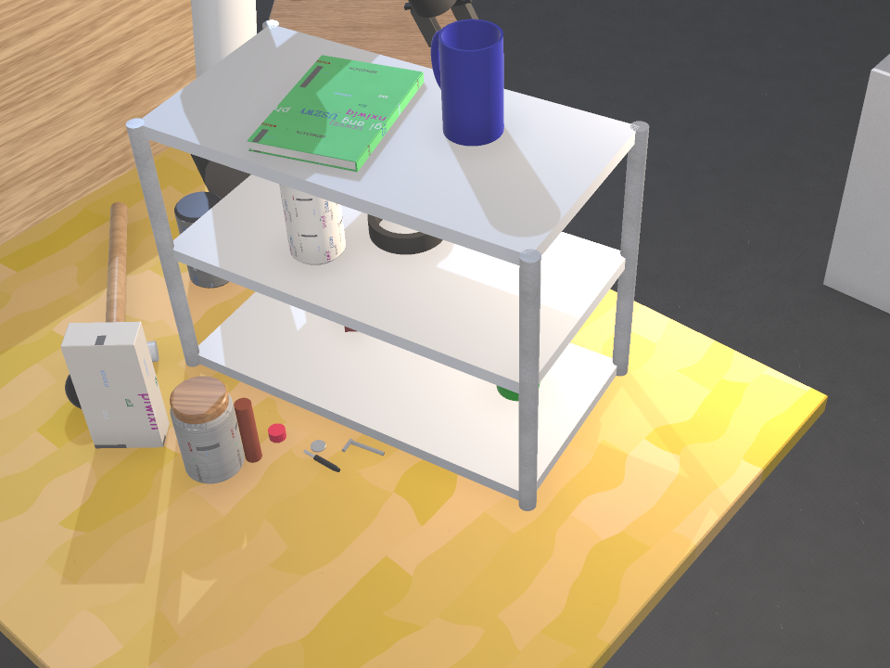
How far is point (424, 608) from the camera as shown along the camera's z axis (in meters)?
1.29

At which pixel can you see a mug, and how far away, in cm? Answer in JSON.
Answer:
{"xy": [470, 81], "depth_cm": 122.9}

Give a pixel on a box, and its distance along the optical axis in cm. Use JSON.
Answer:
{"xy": [116, 384], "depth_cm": 140.3}

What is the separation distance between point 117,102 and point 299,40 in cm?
57.5

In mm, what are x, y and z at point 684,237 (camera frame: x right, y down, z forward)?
(545, -218, 2783)

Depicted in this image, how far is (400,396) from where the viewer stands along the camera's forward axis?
1500 mm

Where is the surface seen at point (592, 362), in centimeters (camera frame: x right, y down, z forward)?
(18.5, 3.5, 153.2)

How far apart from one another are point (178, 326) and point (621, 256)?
1.826ft

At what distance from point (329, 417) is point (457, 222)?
40.5 cm

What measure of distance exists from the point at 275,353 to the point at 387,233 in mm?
252

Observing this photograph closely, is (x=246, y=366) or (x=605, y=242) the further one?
(x=605, y=242)

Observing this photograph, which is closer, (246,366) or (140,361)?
(140,361)

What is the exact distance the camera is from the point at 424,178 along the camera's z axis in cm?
124.3

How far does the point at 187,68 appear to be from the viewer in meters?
2.00

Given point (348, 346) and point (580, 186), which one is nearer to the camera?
point (580, 186)

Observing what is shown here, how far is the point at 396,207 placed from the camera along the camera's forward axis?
1209mm

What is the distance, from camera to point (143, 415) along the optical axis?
143.7 cm

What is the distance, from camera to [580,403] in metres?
1.48

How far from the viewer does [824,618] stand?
202.9 centimetres
